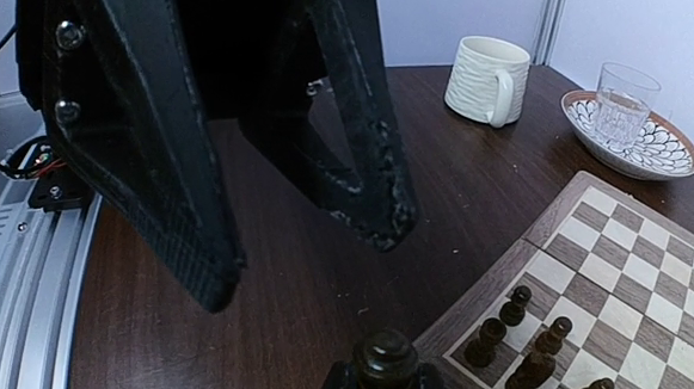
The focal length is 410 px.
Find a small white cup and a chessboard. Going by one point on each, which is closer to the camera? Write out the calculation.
Small white cup: pixel (489, 73), depth ≈ 44.7 cm
Chessboard: pixel (659, 307), depth ≈ 23.5 cm
Comparison: 23.5 < 44.7
Answer: chessboard
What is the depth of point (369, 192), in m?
0.088
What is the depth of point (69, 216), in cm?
28.4
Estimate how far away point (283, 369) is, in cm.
21.5
